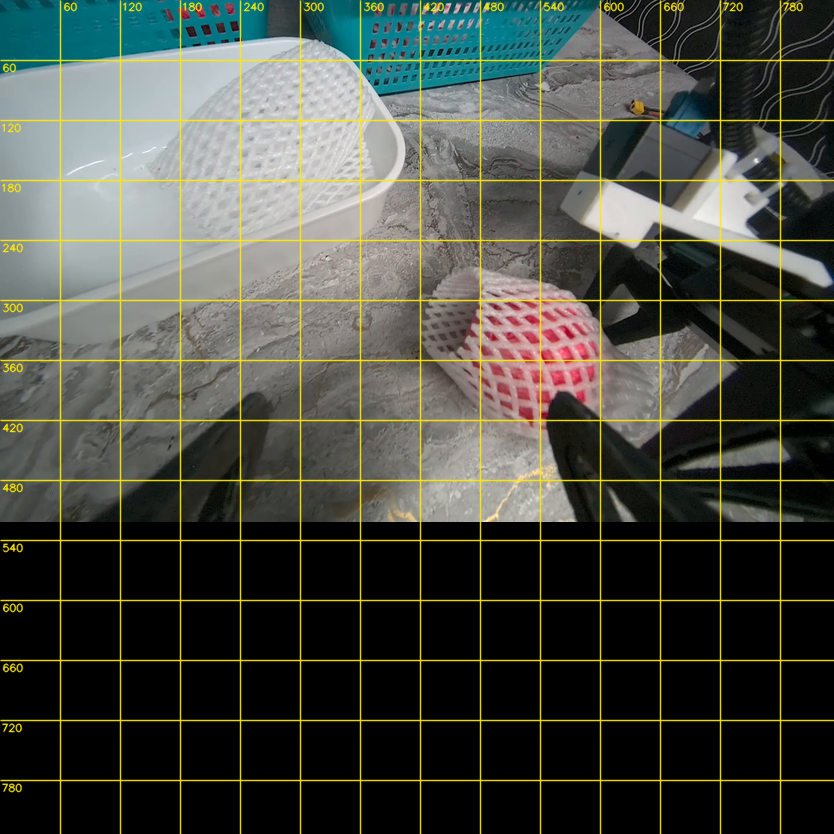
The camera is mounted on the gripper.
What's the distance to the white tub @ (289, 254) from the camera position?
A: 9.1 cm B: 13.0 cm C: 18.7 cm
C: 18.7 cm
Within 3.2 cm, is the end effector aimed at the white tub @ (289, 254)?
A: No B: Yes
A: No
